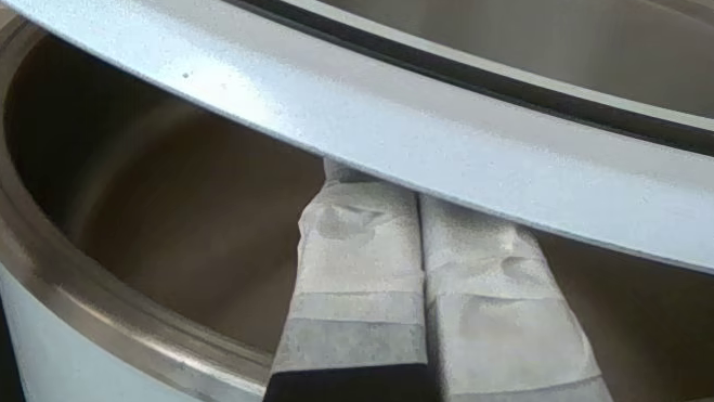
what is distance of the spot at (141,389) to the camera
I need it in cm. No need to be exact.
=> Approx. 14 cm
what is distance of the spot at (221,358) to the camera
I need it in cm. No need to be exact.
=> Approx. 13 cm
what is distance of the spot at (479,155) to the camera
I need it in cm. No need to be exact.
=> Approx. 9 cm
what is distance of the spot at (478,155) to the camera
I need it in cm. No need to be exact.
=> Approx. 9 cm
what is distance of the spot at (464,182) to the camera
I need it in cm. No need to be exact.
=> Approx. 9 cm
